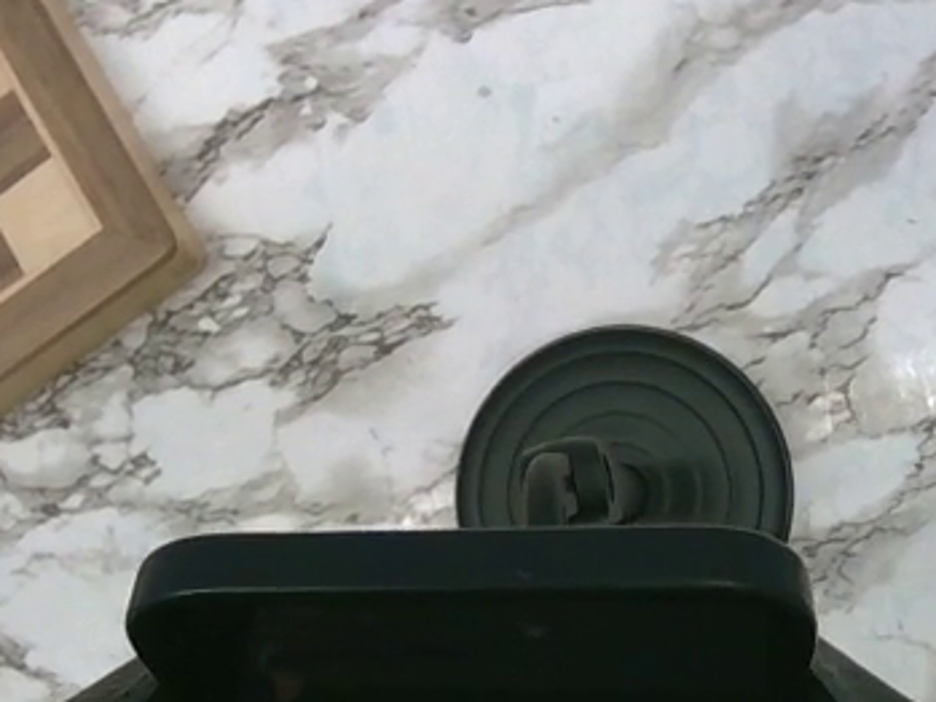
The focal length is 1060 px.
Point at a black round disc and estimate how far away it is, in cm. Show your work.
Location: (655, 395)
Edges: (472, 424), (781, 435)
Size in pixels = sqrt((781 - 472)^2 + (435 - 424)^2) = 309 px
True size: about 10.4 cm
Distance = focal length * true size / size in pixels = 1060 * 10.4 / 309 = 35.7 cm
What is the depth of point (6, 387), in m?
0.38
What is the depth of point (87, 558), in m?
0.39
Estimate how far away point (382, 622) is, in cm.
11.3
